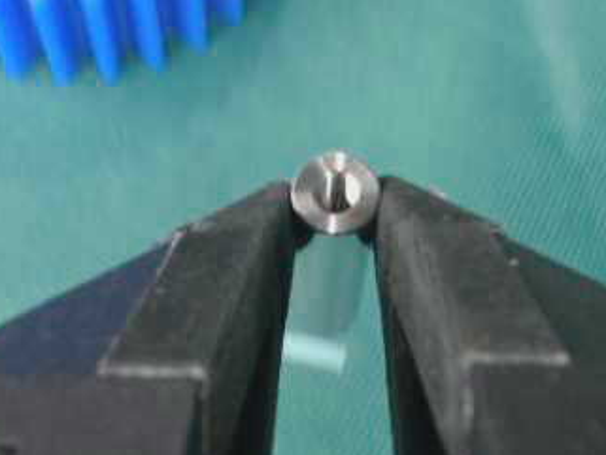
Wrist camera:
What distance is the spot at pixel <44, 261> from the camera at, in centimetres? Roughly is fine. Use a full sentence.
Measured from the camera, the spot at pixel <44, 261> is 19 centimetres away.
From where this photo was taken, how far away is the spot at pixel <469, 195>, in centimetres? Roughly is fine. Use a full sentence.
The spot at pixel <469, 195> appears at a camera distance of 19 centimetres.
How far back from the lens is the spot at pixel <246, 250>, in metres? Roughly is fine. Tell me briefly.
The depth of the spot at pixel <246, 250> is 0.12 metres.
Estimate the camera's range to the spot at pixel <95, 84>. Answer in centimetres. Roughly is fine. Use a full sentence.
The spot at pixel <95, 84> has a depth from the camera of 20 centimetres.
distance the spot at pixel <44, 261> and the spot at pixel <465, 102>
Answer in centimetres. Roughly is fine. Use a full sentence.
Taking depth into account, the spot at pixel <44, 261> and the spot at pixel <465, 102> are 7 centimetres apart.
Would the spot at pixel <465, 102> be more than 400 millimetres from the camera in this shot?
No
